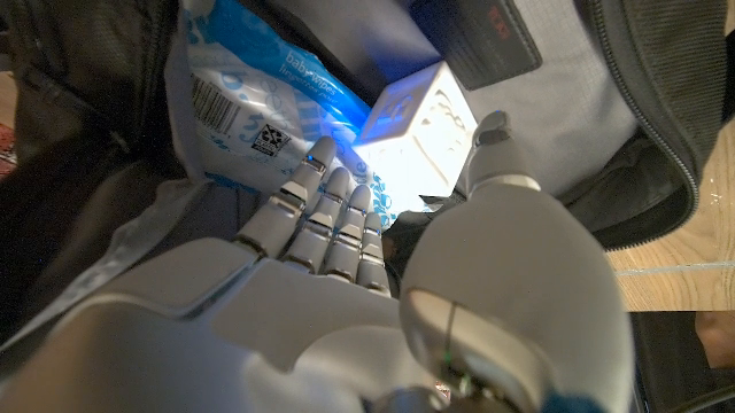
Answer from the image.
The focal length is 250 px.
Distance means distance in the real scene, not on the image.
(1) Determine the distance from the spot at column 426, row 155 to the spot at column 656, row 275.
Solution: Around 518 millimetres.
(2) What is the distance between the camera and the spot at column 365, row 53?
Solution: Around 159 millimetres.
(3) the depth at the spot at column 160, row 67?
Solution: Around 103 millimetres.
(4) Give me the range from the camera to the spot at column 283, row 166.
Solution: Around 213 millimetres.
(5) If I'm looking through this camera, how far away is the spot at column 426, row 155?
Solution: Around 142 millimetres.
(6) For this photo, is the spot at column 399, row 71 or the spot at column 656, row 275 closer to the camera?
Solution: The spot at column 399, row 71.
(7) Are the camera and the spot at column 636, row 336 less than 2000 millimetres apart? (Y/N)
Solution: Y.
